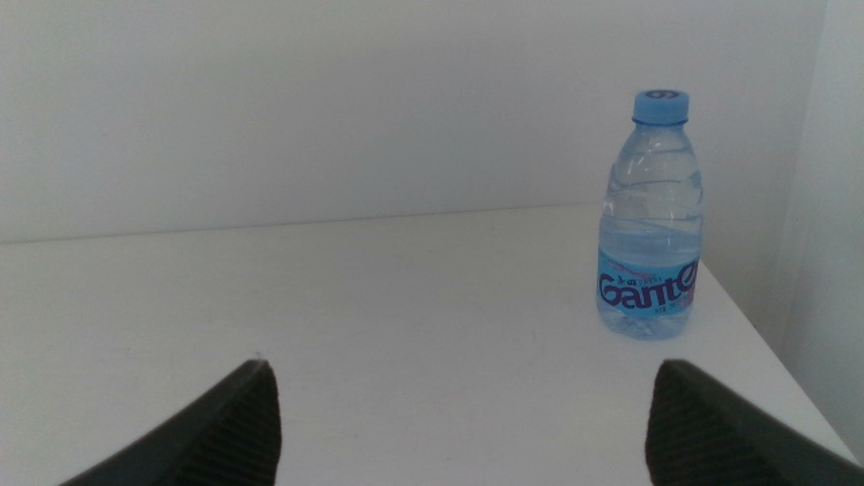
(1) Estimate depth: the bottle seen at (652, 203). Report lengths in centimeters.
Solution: It's 37.5 cm away.
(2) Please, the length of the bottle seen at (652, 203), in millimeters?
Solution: About 159 mm, I think.
